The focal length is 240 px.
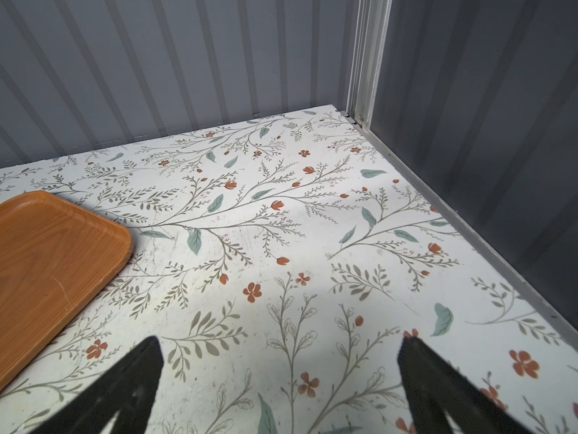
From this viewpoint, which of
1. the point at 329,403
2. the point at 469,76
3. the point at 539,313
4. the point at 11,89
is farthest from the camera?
the point at 11,89

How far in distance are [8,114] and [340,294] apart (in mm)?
523

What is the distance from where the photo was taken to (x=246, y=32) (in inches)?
14.28

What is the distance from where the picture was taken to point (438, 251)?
233 mm

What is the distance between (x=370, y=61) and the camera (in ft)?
1.36

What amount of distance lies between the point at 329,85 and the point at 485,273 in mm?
369

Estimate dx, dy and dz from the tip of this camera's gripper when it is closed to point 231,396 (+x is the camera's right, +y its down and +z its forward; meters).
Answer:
(-0.037, 0.063, 0.068)

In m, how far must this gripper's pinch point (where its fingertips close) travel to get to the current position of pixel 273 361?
0.10

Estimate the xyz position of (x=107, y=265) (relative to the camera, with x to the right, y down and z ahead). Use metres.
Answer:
(-0.177, 0.044, 0.233)

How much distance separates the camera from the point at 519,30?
8.65 inches

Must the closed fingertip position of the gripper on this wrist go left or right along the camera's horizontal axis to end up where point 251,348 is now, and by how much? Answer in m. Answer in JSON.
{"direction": "left", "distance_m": 0.027}

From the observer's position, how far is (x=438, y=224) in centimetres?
25.5

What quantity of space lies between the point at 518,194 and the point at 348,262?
18.4cm

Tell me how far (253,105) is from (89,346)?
38.5 cm

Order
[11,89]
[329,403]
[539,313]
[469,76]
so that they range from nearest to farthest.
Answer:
[329,403] → [539,313] → [469,76] → [11,89]

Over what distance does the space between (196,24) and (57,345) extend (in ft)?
1.27

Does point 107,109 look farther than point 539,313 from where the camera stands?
Yes

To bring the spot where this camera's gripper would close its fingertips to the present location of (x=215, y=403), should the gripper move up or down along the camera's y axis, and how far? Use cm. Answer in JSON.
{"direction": "down", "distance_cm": 6.6}

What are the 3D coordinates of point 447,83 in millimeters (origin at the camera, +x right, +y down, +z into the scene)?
(193, -151, 297)

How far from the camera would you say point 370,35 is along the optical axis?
1.292ft

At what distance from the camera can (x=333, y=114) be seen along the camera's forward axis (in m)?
0.43

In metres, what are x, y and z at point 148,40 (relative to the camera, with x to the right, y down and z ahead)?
(-0.201, -0.235, 0.339)

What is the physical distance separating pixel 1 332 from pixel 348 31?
539 mm

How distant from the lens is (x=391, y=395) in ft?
0.53

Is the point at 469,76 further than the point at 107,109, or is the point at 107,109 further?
the point at 107,109

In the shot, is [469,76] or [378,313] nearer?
[378,313]

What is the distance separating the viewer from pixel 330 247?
0.24 m
